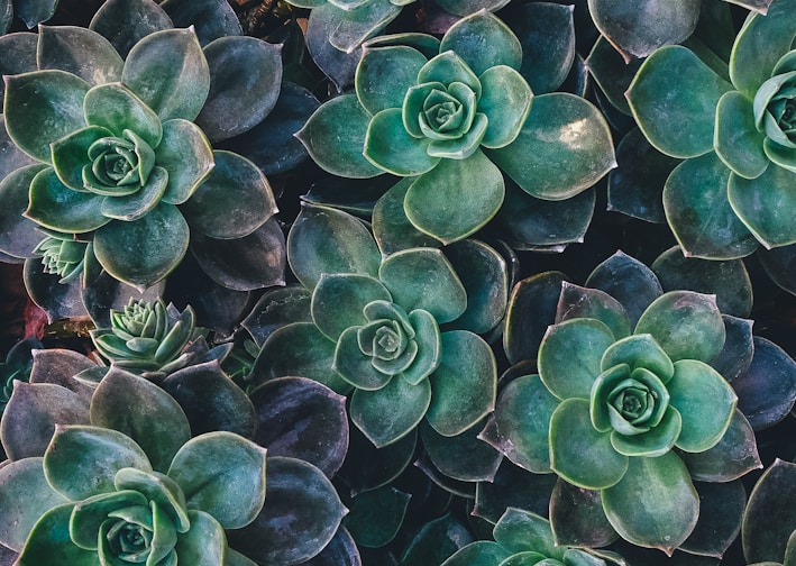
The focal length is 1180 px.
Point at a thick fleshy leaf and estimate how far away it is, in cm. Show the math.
Location: (557, 146)
Endpoints: (511, 176), (604, 119)
Span in pixels = sqrt((604 - 511)^2 + (176 - 119)^2) = 109 px
Physical span ≈ 4.7 cm
Distance from the camera = focal length * physical span / span in pixels = 1180 * 4.7 / 109 = 50.9 cm
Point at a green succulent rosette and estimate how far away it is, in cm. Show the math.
Location: (458, 127)
Endpoints: (319, 109), (611, 147)
Span in pixels = sqrt((611 - 319)^2 + (147 - 109)^2) = 294 px
Physical span ≈ 12.6 cm
Distance from the camera = focal length * physical span / span in pixels = 1180 * 12.6 / 294 = 50.6 cm
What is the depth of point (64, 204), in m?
0.511
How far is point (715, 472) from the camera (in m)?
0.483
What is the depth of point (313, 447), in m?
0.497
